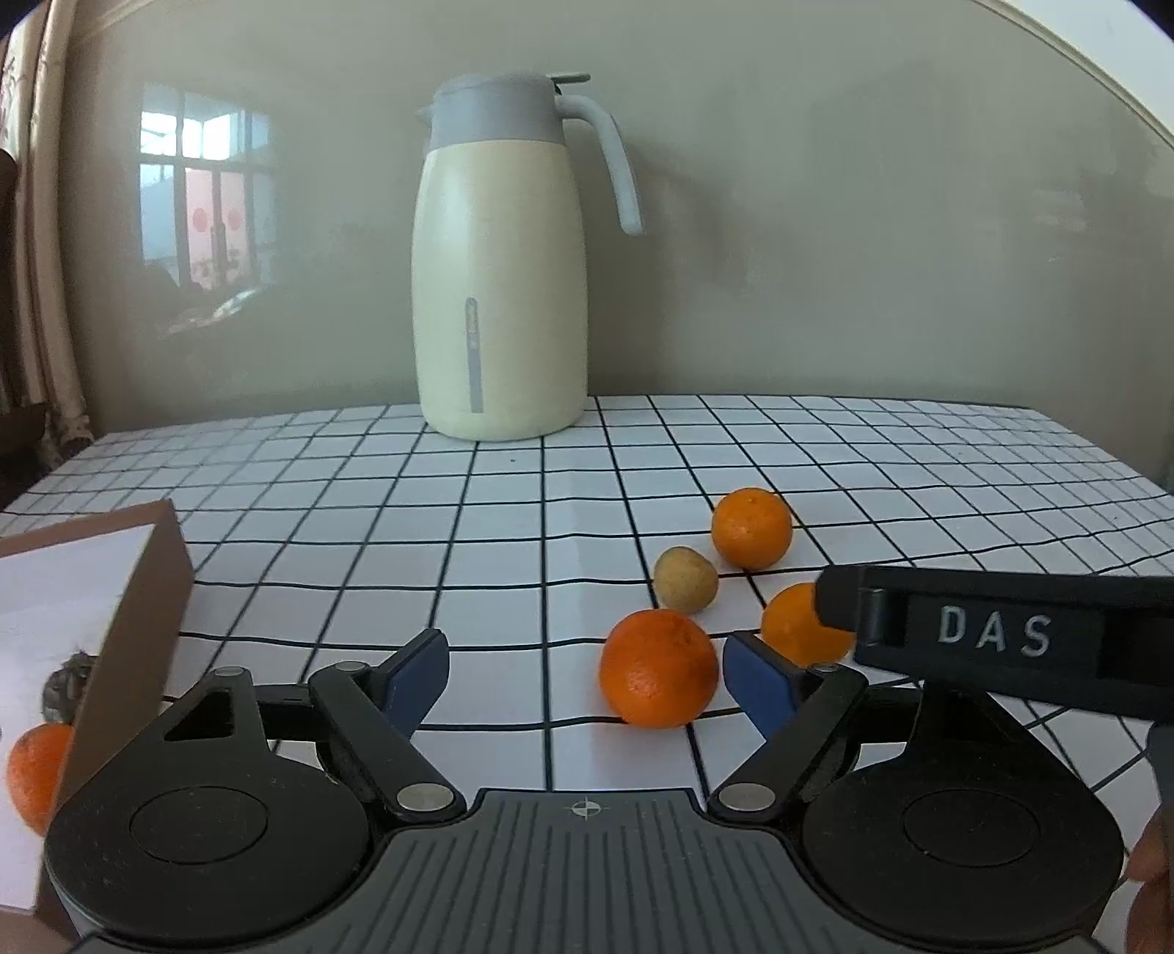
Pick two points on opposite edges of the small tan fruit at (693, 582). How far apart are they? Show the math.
Actual size ≈ 2.7 cm
Opposite edges: (652, 572), (717, 588)
Size in the image = √((717 − 652)² + (588 − 572)²) = 67 px
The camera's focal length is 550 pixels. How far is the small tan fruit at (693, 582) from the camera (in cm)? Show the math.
Distance = focal length × actual size / size in the image = 550 × 2.7 / 67 = 22.2 cm
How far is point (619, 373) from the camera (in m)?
0.514
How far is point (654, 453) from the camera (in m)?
0.378
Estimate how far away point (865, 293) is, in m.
0.490
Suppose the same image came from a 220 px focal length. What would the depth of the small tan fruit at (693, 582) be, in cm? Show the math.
Distance = focal length × actual size / size in the image = 220 × 2.7 / 67 = 8.9 cm
